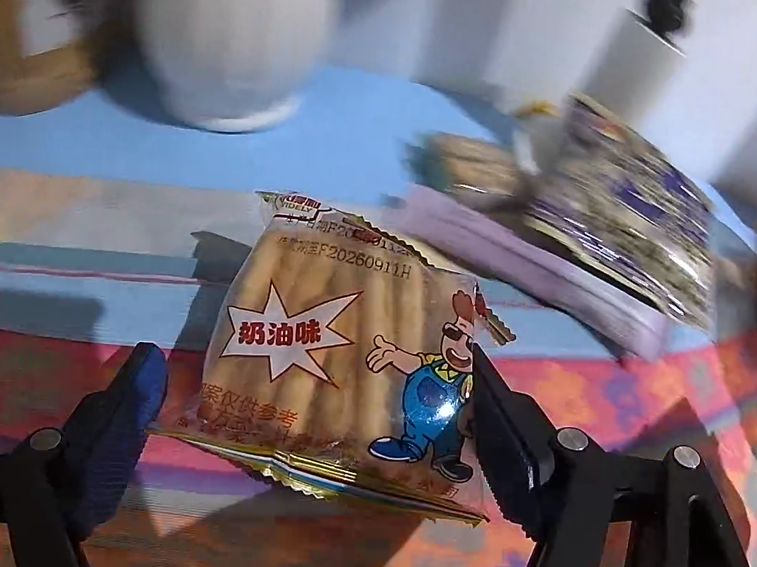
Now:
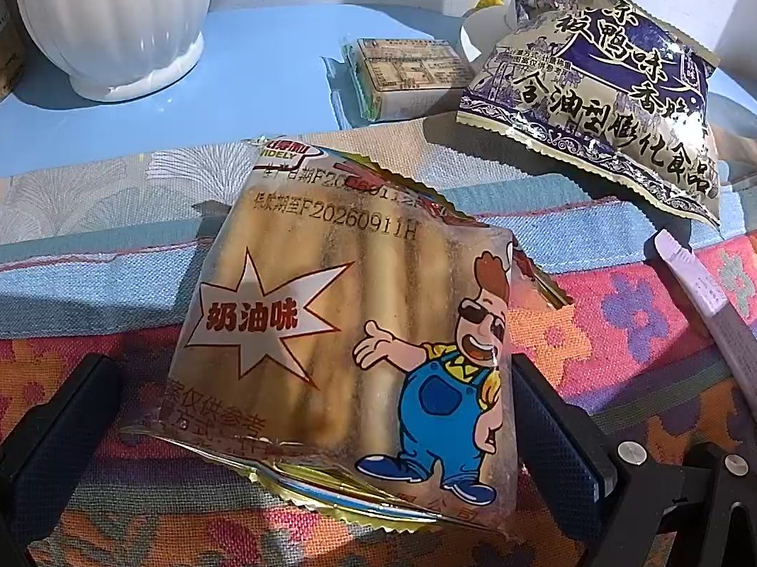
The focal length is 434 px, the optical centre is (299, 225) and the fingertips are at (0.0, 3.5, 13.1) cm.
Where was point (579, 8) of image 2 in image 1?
[623, 150]
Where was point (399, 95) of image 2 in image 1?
[470, 191]
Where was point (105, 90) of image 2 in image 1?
[205, 118]
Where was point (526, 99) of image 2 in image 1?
[584, 219]
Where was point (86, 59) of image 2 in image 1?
[203, 84]
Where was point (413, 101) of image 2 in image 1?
[480, 197]
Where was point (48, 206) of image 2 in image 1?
[146, 219]
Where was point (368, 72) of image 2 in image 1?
[447, 166]
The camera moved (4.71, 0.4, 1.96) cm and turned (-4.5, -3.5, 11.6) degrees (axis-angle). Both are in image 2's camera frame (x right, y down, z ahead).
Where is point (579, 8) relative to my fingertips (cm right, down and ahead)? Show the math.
In image 1: (623, 150)
Lens distortion: too large to triangulate
Depth by eye ≈ 14.0 cm
Right of the camera ≈ 12.0 cm
Down from the camera ≈ -9.3 cm
Offset = (right, down, depth) − fingertips = (12.0, -9.3, 14.0) − (0.0, 3.5, 13.1) = (12.0, -12.8, 0.9) cm
Would the fingertips close on that exact spot? no
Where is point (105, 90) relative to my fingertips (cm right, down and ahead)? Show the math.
In image 1: (205, 118)
Lens distortion: too large to triangulate
Depth by eye ≈ 18.4 cm
Right of the camera ≈ -9.2 cm
Down from the camera ≈ -6.4 cm
Offset = (right, down, depth) − fingertips = (-9.2, -6.4, 18.4) − (0.0, 3.5, 13.1) = (-9.2, -9.9, 5.3) cm
Would the fingertips close on that exact spot? no
